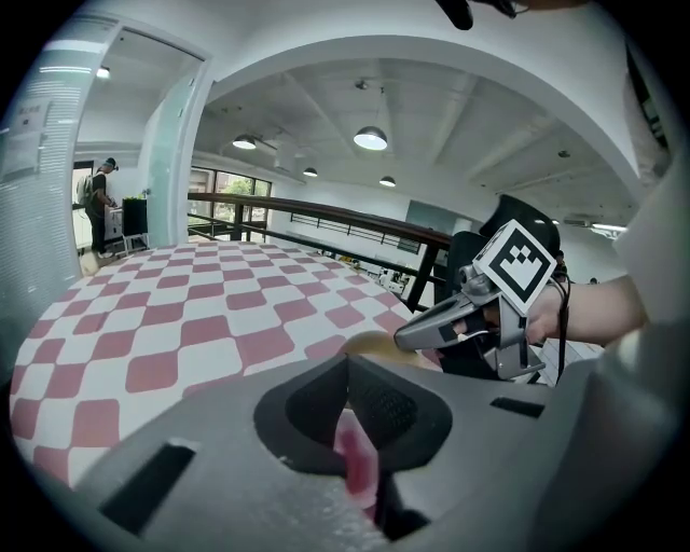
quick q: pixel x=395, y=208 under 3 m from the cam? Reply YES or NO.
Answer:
NO
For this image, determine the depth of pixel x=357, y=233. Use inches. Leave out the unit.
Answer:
272.8
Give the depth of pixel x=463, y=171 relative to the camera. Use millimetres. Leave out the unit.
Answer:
4546
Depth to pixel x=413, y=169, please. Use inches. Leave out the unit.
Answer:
208.3
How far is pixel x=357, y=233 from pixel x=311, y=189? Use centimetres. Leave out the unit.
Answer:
288.0
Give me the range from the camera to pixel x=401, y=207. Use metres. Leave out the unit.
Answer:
6.111
